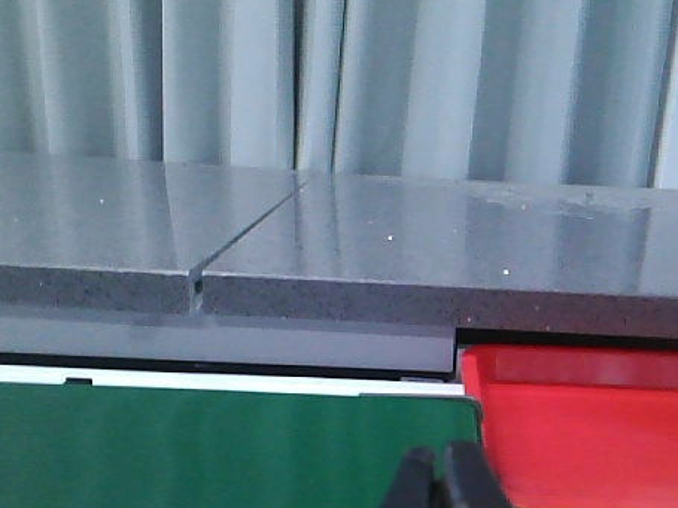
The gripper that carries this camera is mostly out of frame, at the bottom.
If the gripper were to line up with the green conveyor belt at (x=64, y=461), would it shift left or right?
Left.

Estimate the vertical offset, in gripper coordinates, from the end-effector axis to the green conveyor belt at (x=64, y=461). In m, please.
Down by 0.141 m.

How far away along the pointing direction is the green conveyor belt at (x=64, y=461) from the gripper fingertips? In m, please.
0.231 m.

